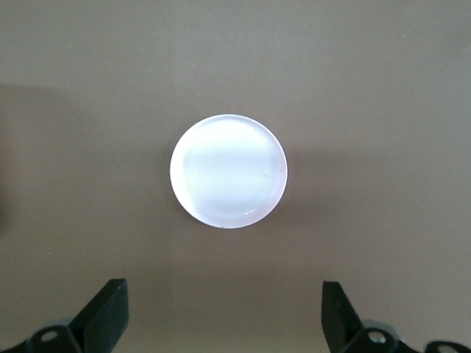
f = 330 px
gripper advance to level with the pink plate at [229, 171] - 38 cm
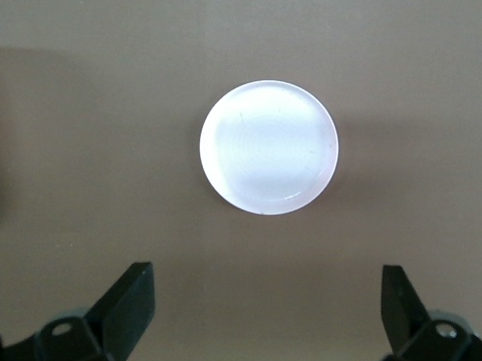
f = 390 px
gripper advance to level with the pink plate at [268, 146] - 38 cm
